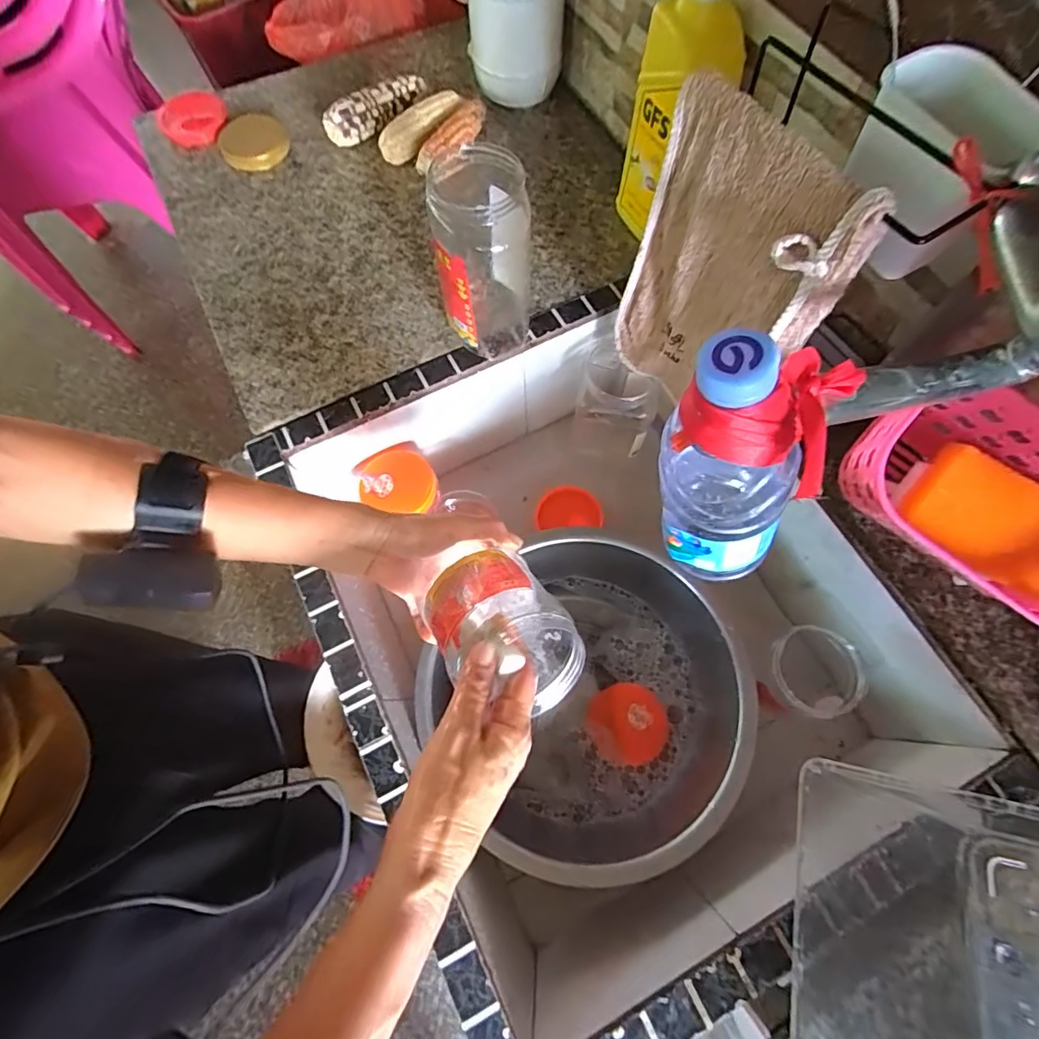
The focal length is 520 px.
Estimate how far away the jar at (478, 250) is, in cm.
52.5
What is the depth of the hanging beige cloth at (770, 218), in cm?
44.5
